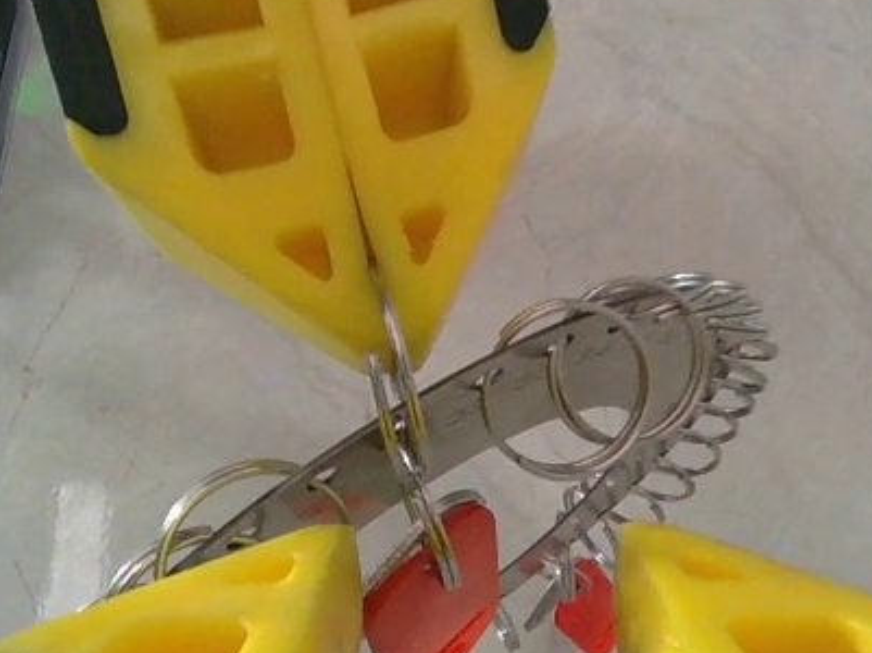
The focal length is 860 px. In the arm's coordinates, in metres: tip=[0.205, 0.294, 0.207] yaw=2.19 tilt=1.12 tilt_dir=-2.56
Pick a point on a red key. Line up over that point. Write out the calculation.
Red key: at (425, 625)
Where the gripper would land: (477, 619)
Error right in the picture: about -0.007 m
Error up in the picture: about -0.001 m
Picture right, in the arm's axes = (cos(yaw), sin(yaw)) = (cos(2.19), sin(2.19)) = (-0.580, 0.814)
Picture up, in the arm's axes = (-sin(yaw), cos(yaw)) = (-0.814, -0.580)
Move = error right * picture right + error up * picture up = -0.007 * (-0.580, 0.814) + (-0.001) * (-0.814, -0.580) = (0.005, -0.005) m
New position = tip + move = (0.205, 0.294) + (0.005, -0.005) = (0.210, 0.289) m
Length of the move = sqrt(0.005^2 + (-0.005)^2) = 0.007 m
Lined up to begin with (within 0.02 m)? 0.007 < 0.02, so yes
